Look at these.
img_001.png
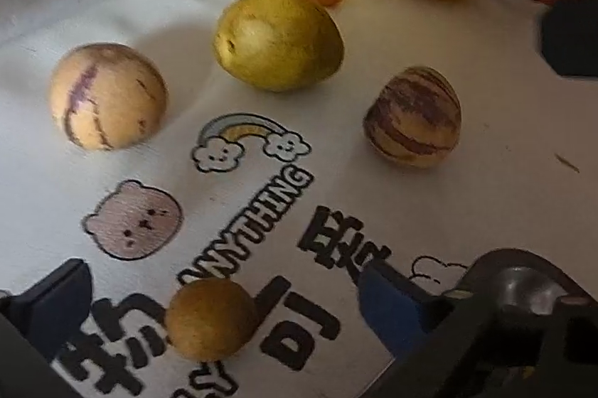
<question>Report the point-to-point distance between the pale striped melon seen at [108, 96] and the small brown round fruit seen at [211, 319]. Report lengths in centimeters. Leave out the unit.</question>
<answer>9.8</answer>
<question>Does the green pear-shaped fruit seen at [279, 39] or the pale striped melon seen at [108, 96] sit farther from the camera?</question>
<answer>green pear-shaped fruit</answer>
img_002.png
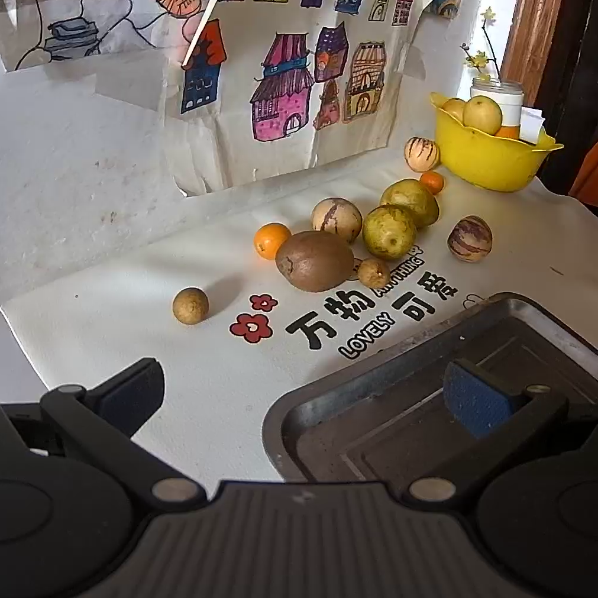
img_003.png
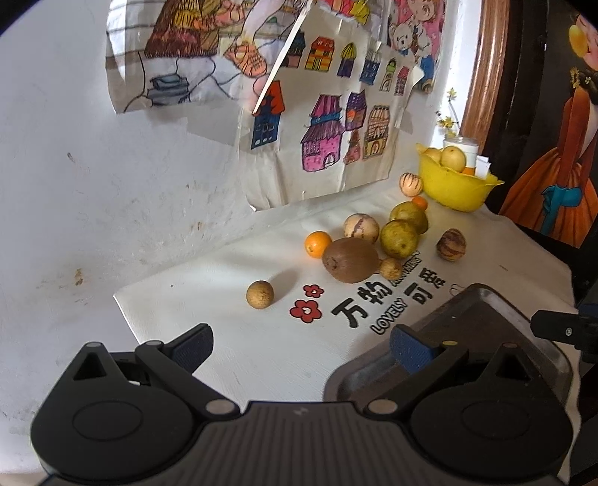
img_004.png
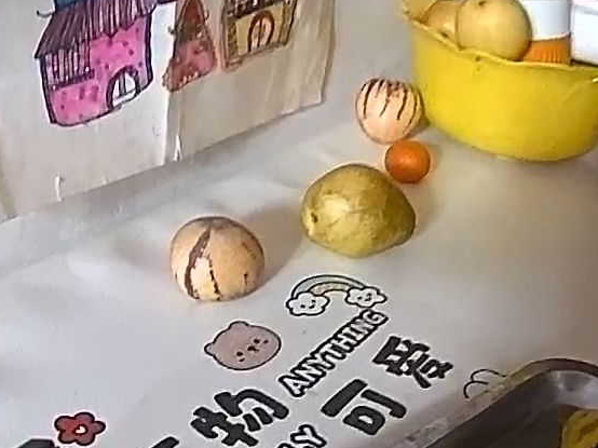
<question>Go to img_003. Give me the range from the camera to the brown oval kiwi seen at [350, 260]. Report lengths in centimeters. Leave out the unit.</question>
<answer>29.2</answer>
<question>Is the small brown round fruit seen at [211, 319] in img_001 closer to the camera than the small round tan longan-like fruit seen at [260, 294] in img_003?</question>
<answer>Yes</answer>
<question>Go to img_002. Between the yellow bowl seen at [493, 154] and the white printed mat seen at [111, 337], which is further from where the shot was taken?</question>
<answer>yellow bowl</answer>
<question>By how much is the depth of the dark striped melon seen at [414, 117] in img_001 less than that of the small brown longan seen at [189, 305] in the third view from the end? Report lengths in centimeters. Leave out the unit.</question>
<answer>8.1</answer>
